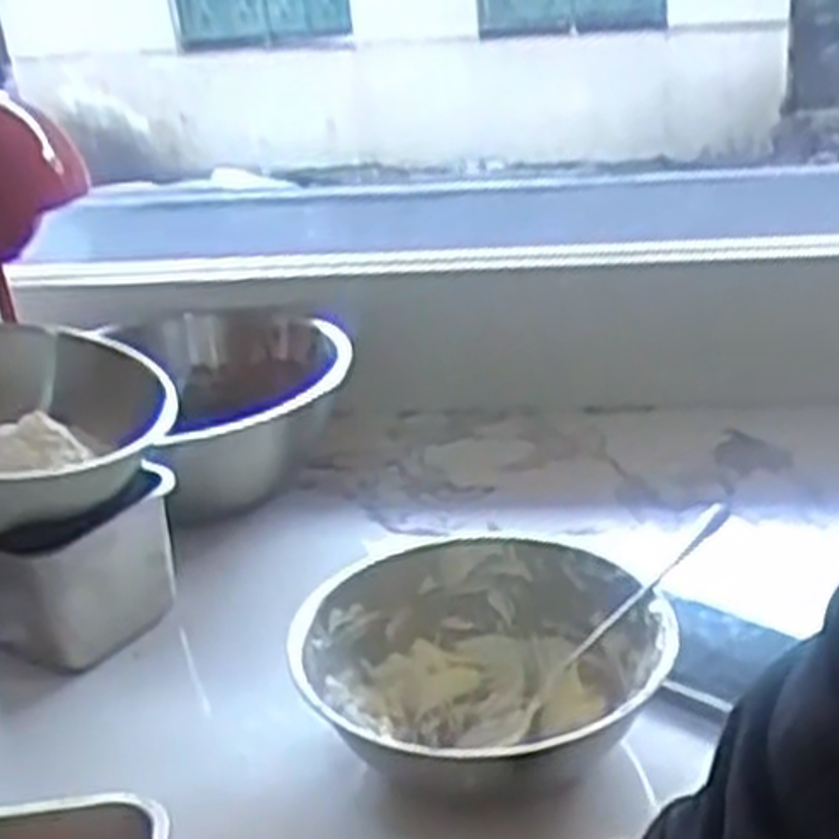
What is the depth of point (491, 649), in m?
0.651
